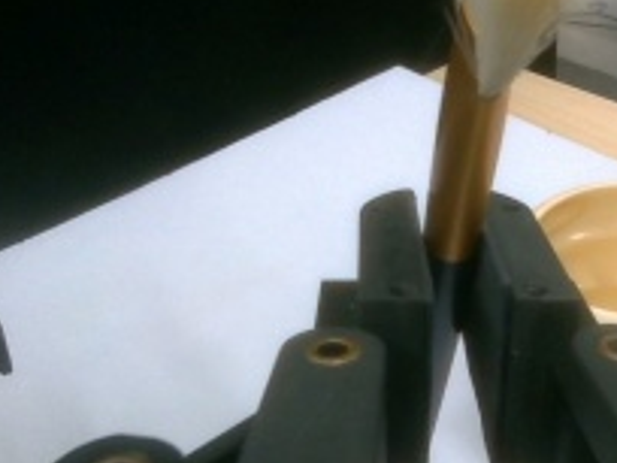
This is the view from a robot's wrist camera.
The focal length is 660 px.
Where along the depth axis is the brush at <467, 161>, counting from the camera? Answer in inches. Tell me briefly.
The brush at <467, 161> has a depth from the camera of 3.3 in.
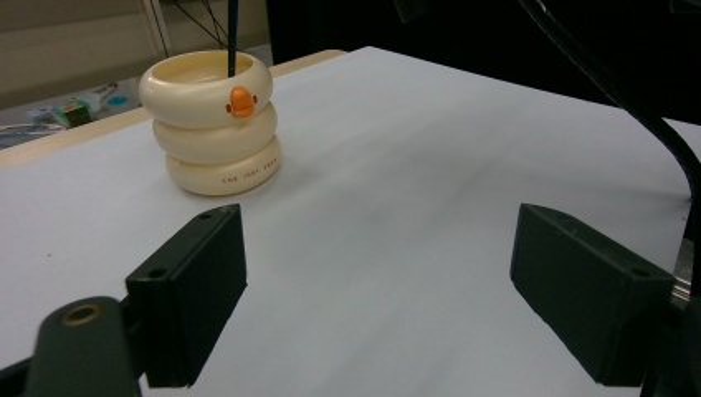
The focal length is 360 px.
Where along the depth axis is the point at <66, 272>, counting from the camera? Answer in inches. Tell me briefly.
The point at <66, 272> has a depth from the camera of 9.8 in.
